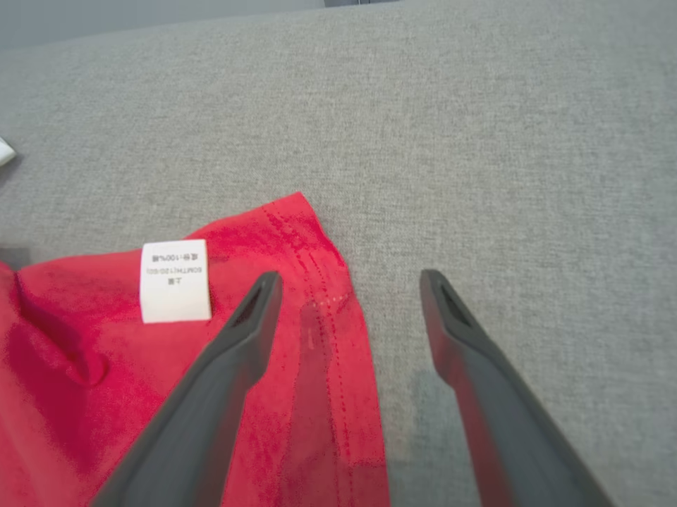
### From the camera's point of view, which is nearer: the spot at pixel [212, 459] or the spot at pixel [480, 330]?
spot at pixel [212, 459]

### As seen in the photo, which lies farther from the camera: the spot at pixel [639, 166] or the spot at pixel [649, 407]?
spot at pixel [639, 166]

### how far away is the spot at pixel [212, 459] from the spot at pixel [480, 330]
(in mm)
63

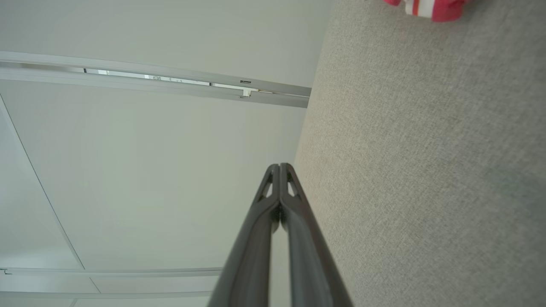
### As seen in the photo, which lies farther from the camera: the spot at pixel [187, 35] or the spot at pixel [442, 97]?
spot at pixel [187, 35]

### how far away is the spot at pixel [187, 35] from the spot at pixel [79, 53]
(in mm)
309

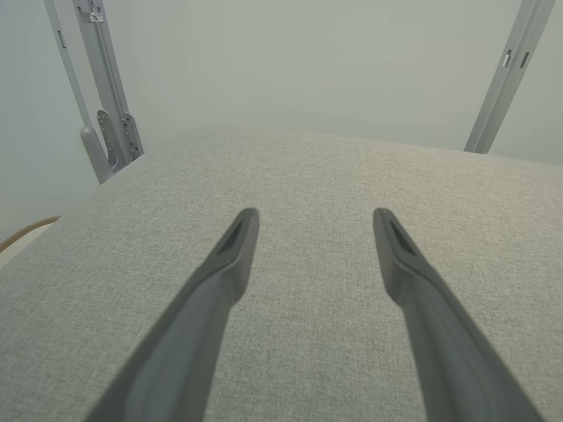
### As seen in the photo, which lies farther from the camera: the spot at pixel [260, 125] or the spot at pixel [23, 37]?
spot at pixel [260, 125]

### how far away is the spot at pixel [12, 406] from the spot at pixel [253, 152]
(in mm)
327

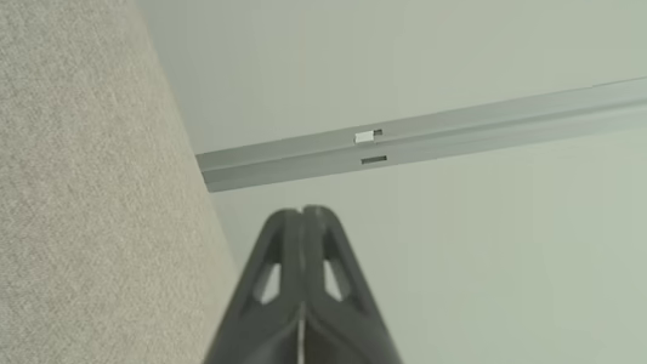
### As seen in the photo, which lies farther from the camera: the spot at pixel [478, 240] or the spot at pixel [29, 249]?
spot at pixel [478, 240]

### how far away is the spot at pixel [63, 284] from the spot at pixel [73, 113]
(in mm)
81

